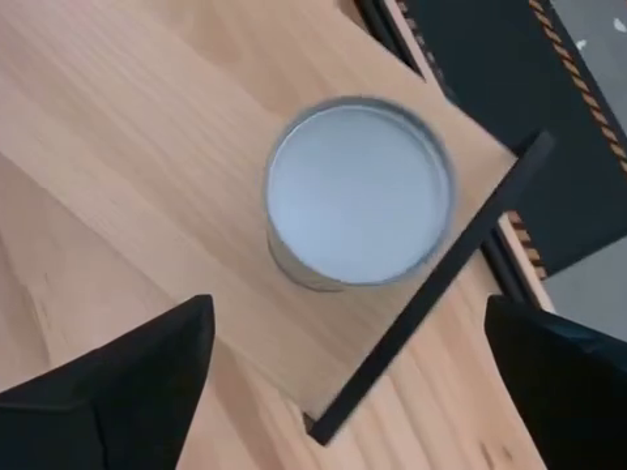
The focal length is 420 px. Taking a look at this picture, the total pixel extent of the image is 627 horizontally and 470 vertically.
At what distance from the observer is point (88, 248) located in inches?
14.48

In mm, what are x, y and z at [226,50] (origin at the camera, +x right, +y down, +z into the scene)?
(-53, -112, 255)

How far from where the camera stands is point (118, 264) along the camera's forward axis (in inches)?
14.50

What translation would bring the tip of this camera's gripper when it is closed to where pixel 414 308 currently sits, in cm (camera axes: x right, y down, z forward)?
(3.8, 1.6, 9.5)

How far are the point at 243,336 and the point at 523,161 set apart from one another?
0.592 ft

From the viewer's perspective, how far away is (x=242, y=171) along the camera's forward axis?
245 mm

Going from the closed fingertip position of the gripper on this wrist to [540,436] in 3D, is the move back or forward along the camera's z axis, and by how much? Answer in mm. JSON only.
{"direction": "back", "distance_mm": 24}

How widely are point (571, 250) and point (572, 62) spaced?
672 mm

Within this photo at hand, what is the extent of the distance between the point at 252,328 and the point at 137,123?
135mm

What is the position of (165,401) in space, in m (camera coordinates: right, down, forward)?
(-0.027, 0.031, 0.077)

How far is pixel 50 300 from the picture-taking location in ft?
1.17

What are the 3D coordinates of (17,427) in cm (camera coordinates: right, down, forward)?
(-3.1, 2.0, 4.4)

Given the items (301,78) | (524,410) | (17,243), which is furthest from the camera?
(17,243)

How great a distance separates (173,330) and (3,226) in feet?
1.23

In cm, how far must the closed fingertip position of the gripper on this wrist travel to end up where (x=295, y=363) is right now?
13.4

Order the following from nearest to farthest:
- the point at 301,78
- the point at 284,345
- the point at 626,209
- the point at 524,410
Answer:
the point at 524,410
the point at 284,345
the point at 301,78
the point at 626,209

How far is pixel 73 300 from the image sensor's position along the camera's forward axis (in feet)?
1.18

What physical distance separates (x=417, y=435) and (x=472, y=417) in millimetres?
54

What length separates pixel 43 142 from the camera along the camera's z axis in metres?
0.24

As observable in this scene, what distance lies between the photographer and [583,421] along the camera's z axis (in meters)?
0.07

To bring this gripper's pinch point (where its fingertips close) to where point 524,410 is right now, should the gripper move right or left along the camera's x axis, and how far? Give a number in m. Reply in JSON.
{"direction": "right", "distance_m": 0.035}

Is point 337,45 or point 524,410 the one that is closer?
point 524,410

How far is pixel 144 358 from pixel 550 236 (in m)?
1.46

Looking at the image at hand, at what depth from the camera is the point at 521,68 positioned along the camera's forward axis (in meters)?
1.40

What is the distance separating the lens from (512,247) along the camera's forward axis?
39.6 centimetres

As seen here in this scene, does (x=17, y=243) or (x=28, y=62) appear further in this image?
(x=17, y=243)
